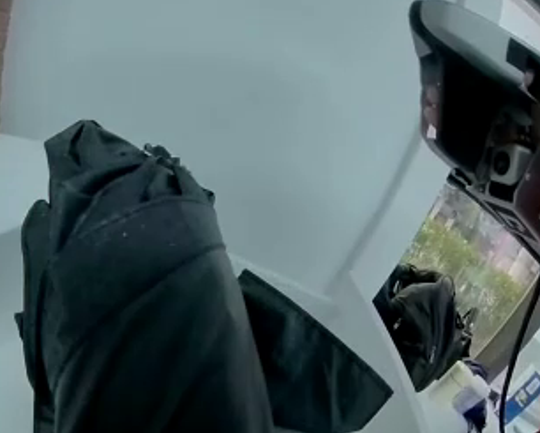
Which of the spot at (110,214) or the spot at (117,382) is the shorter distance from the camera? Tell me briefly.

The spot at (117,382), it seems.

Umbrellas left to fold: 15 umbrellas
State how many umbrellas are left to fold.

There are 15 umbrellas left to fold.

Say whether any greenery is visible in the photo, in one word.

Yes

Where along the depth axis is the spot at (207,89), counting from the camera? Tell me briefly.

Depth: 60.3 cm.

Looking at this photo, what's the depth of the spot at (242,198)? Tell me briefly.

66.9 cm or so.

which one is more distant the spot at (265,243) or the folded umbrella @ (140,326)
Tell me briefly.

the spot at (265,243)

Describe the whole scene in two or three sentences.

A dark, folded fabric item that looks like a compact umbrella fills the lower left, in front of a plain pale surface. At the upper right is a glossy black device with a cable near it. Behind it on the right are a black bag, some containers and a view of greenery.

